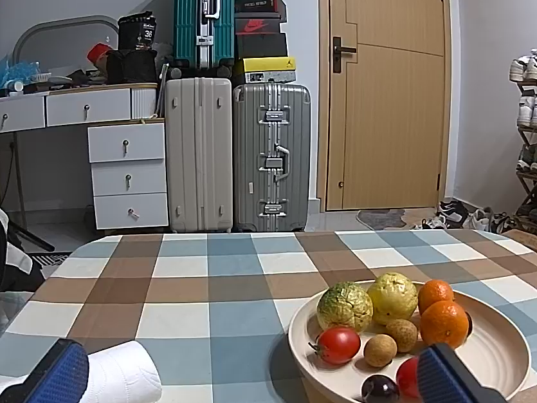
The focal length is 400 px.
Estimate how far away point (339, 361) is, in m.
0.272
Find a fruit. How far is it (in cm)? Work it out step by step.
Position in the image: (346, 304)
Endpoints: (317, 303), (372, 308)
Apparent span = sqrt((372 - 317)**2 + (308 - 303)**2) = 55 px
True span ~ 4.4 cm
Distance = focal length * true span / apparent span = 400 * 4.4 / 55 = 32.0 cm
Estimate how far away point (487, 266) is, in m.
0.462
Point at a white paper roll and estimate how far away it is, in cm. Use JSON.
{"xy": [125, 382], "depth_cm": 21.6}
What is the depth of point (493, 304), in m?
0.364
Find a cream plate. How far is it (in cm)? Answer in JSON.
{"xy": [496, 353], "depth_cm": 27.0}
